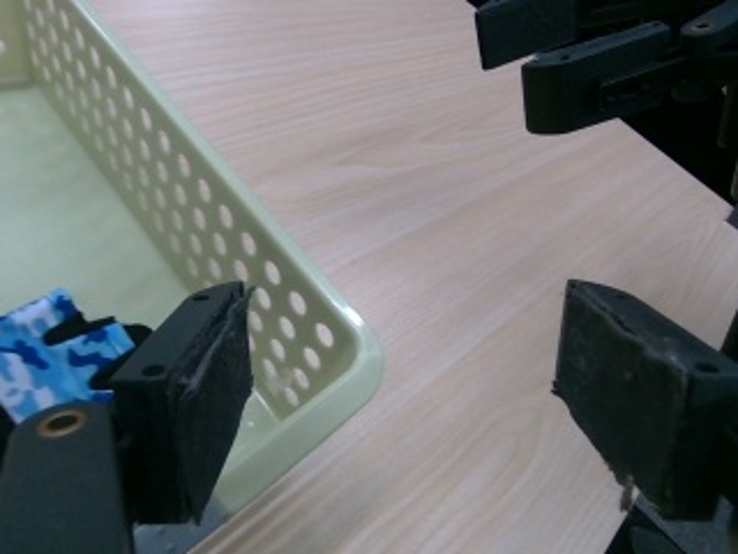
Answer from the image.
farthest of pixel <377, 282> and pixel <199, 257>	pixel <377, 282>
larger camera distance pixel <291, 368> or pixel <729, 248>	pixel <729, 248>
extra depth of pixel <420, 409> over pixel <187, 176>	0.047 metres
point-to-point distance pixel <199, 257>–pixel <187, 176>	0.036 metres
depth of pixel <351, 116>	0.377 metres
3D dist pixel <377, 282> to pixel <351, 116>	0.156 metres
